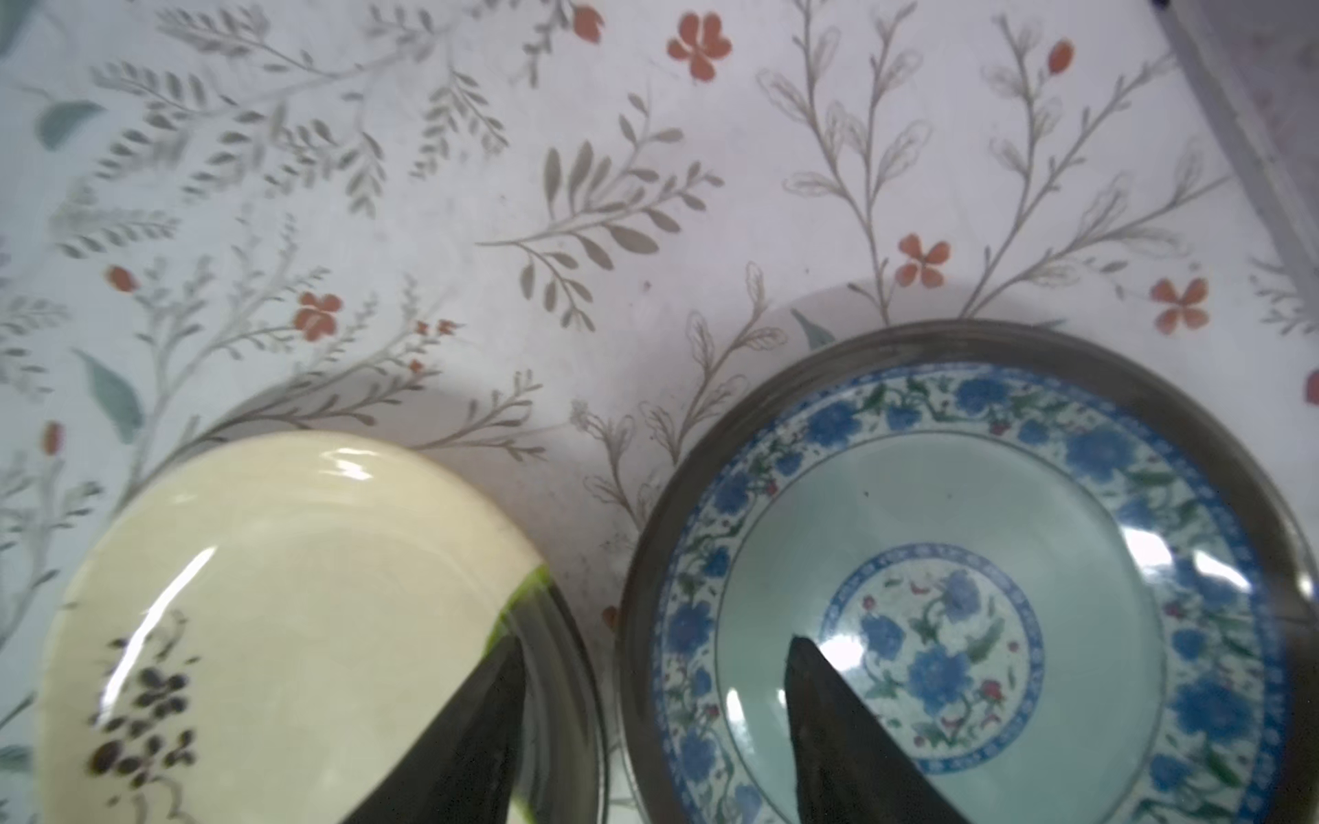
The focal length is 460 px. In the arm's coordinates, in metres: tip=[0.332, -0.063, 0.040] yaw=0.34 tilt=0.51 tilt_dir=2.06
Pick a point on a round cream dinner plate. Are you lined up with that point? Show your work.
Round cream dinner plate: pixel (290, 599)
Spot straight below the gripper: (662, 629)
Gap right in the picture ≈ -0.108 m
Gap up in the picture ≈ -0.001 m
Picture right, in the arm's axes = (cos(yaw), sin(yaw)) = (cos(0.34), sin(0.34)) = (0.943, 0.333)
Picture up, in the arm's axes = (-sin(yaw), cos(yaw)) = (-0.333, 0.943)
Move = gap right · picture right + gap up · picture up = -0.108 · (0.943, 0.333) + (-0.001) · (-0.333, 0.943) = (-0.102, -0.037) m
New position = tip + move = (0.332, -0.063) + (-0.102, -0.037) = (0.230, -0.100) m
Length of the move = √((-0.102)² + (-0.037)²) = 0.109 m
Lined up (within 0.02 m)? 0.109 ≥ 0.02, so no
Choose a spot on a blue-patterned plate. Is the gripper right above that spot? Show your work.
Blue-patterned plate: pixel (955, 505)
Spot straight below the gripper: (662, 629)
Gap right in the picture ≈ 0.073 m
Gap up in the picture ≈ 0.028 m
Picture right, in the arm's axes = (cos(yaw), sin(yaw)) = (cos(0.34), sin(0.34)) = (0.943, 0.333)
Picture up, in the arm's axes = (-sin(yaw), cos(yaw)) = (-0.333, 0.943)
Move = gap right · picture right + gap up · picture up = 0.073 · (0.943, 0.333) + 0.028 · (-0.333, 0.943) = (0.060, 0.051) m
New position = tip + move = (0.332, -0.063) + (0.060, 0.051) = (0.392, -0.012) m
Length of the move = √(0.060² + 0.051²) = 0.079 m
Lined up (within 0.02 m)? 0.079 ≥ 0.02, so no
